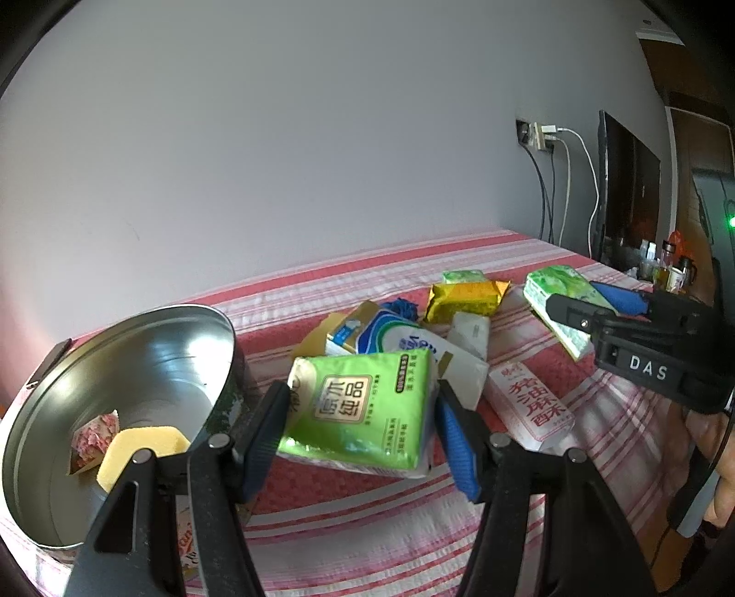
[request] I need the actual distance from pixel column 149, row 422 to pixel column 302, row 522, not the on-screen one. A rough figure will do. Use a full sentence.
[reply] The real-world distance between pixel column 149, row 422 and pixel column 302, row 522 is approximately 0.17m.
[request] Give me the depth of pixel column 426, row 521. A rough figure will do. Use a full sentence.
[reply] From the viewpoint of this photo, pixel column 426, row 521 is 0.11m away.
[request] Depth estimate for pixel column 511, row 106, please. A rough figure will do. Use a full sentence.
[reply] From the viewpoint of this photo, pixel column 511, row 106 is 0.49m away.
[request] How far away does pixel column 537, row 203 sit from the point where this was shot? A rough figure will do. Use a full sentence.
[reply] Relative to the camera, pixel column 537, row 203 sits at a depth of 0.63m.
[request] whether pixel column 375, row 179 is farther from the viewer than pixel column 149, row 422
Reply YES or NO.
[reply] YES
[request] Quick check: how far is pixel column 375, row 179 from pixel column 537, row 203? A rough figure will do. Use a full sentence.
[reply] A string stretched from pixel column 375, row 179 to pixel column 537, row 203 would measure 0.50m.
